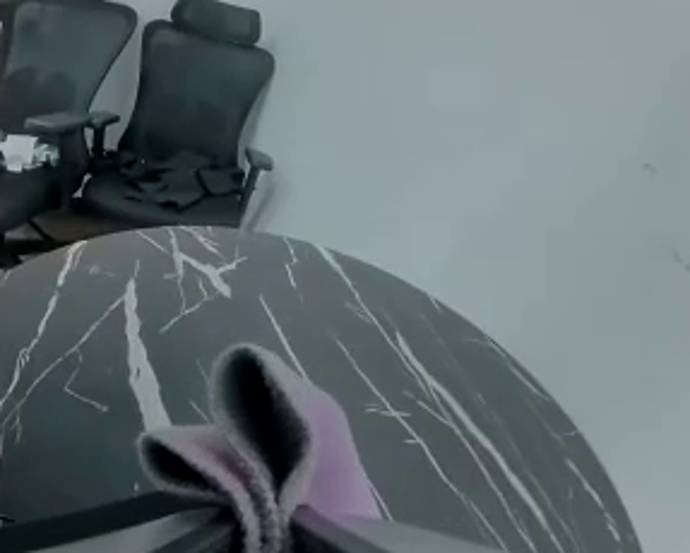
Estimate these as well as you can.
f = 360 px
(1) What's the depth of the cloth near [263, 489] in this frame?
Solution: 8.8 centimeters
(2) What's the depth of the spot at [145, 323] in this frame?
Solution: 28.5 centimeters
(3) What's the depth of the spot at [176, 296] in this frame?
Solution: 33.4 centimeters
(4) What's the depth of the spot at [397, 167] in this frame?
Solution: 88.8 centimeters
